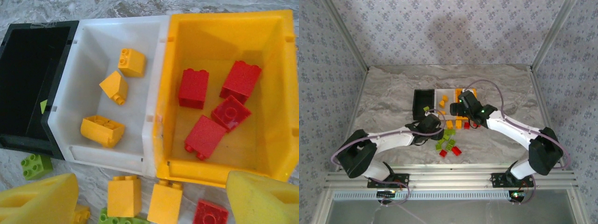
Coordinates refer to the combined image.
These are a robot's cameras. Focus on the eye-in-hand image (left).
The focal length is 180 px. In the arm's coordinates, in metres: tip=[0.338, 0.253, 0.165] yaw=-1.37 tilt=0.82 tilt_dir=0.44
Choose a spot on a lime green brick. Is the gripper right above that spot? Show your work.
Lime green brick: pixel (37, 165)
Going straight down, the gripper lands at: (178, 179)
Error right in the picture ≈ -0.196 m
Error up in the picture ≈ 0.021 m
Picture right, in the arm's axes = (cos(yaw), sin(yaw)) = (cos(-1.37), sin(-1.37)) = (0.199, -0.980)
Picture up, in the arm's axes = (-sin(yaw), cos(yaw)) = (0.980, 0.199)
Move = error right * picture right + error up * picture up = -0.196 * (0.199, -0.980) + 0.021 * (0.980, 0.199) = (-0.018, 0.196) m
New position = tip + move = (0.338, 0.253) + (-0.018, 0.196) = (0.320, 0.449) m
Distance to move = sqrt((-0.018)^2 + 0.196^2) = 0.197 m
Lined up (within 0.02 m)? 0.197 >= 0.02, so no
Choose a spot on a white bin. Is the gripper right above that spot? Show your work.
White bin: pixel (89, 51)
Going straight down, the gripper lands at: (178, 179)
Error right in the picture ≈ -0.105 m
Error up in the picture ≈ 0.165 m
Picture right, in the arm's axes = (cos(yaw), sin(yaw)) = (cos(-1.37), sin(-1.37)) = (0.199, -0.980)
Picture up, in the arm's axes = (-sin(yaw), cos(yaw)) = (0.980, 0.199)
Move = error right * picture right + error up * picture up = -0.105 * (0.199, -0.980) + 0.165 * (0.980, 0.199) = (0.141, 0.136) m
New position = tip + move = (0.338, 0.253) + (0.141, 0.136) = (0.479, 0.389) m
Distance to move = sqrt(0.141^2 + 0.136^2) = 0.196 m
Lined up (within 0.02 m)? 0.196 >= 0.02, so no
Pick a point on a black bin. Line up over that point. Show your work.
Black bin: pixel (28, 70)
Going straight down, the gripper lands at: (178, 179)
Error right in the picture ≈ -0.229 m
Error up in the picture ≈ 0.170 m
Picture right, in the arm's axes = (cos(yaw), sin(yaw)) = (cos(-1.37), sin(-1.37)) = (0.199, -0.980)
Picture up, in the arm's axes = (-sin(yaw), cos(yaw)) = (0.980, 0.199)
Move = error right * picture right + error up * picture up = -0.229 * (0.199, -0.980) + 0.170 * (0.980, 0.199) = (0.121, 0.258) m
New position = tip + move = (0.338, 0.253) + (0.121, 0.258) = (0.459, 0.511) m
Distance to move = sqrt(0.121^2 + 0.258^2) = 0.285 m
Already lined up (within 0.02 m)? 0.285 >= 0.02, so no
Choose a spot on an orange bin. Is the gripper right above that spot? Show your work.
Orange bin: pixel (276, 93)
Going straight down, the gripper lands at: (178, 179)
Error right in the picture ≈ 0.102 m
Error up in the picture ≈ 0.076 m
Picture right, in the arm's axes = (cos(yaw), sin(yaw)) = (cos(-1.37), sin(-1.37)) = (0.199, -0.980)
Picture up, in the arm's axes = (-sin(yaw), cos(yaw)) = (0.980, 0.199)
Move = error right * picture right + error up * picture up = 0.102 * (0.199, -0.980) + 0.076 * (0.980, 0.199) = (0.095, -0.085) m
New position = tip + move = (0.338, 0.253) + (0.095, -0.085) = (0.433, 0.168) m
Distance to move = sqrt(0.095^2 + (-0.085)^2) = 0.127 m
Lined up (within 0.02 m)? 0.127 >= 0.02, so no
